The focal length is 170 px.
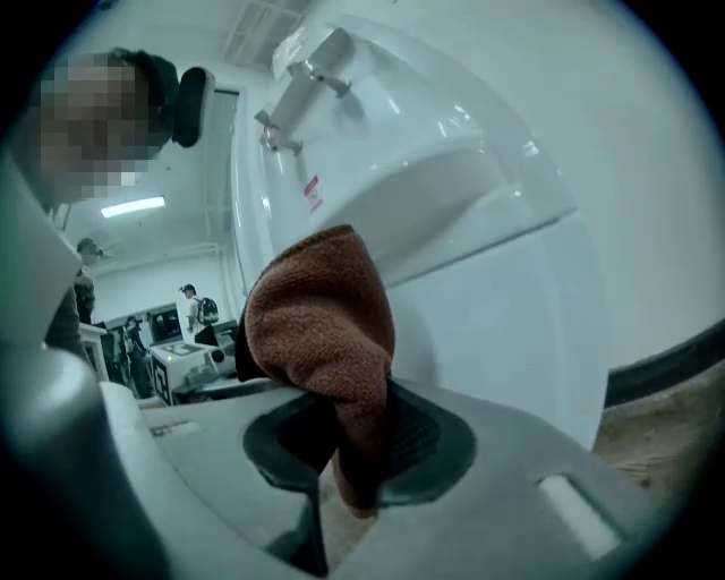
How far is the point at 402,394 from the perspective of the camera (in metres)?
0.074

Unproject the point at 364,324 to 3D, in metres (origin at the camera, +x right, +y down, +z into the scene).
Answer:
(0.000, 0.019, 0.093)

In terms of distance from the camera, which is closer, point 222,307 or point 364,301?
point 364,301

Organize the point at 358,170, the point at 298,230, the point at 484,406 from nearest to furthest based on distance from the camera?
the point at 484,406 < the point at 358,170 < the point at 298,230

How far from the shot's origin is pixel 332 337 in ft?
0.256

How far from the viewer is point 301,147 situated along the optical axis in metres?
0.196

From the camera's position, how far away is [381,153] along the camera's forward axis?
4.76 inches

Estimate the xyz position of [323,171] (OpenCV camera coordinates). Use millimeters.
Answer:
(-47, -140, 176)

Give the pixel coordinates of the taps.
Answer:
(300, 84)

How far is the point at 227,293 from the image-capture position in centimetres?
334.3

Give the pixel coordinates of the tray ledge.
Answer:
[454, 193]

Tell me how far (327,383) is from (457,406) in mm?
58

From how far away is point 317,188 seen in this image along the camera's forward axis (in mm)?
187

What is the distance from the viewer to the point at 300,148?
19.8cm

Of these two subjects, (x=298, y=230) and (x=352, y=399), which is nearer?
(x=352, y=399)

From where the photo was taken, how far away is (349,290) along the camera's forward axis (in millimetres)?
88

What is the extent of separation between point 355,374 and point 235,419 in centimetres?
5.2

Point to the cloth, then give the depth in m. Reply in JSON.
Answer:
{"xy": [322, 327], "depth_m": 0.079}

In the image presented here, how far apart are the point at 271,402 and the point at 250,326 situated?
40 mm

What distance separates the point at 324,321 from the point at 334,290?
1.6cm
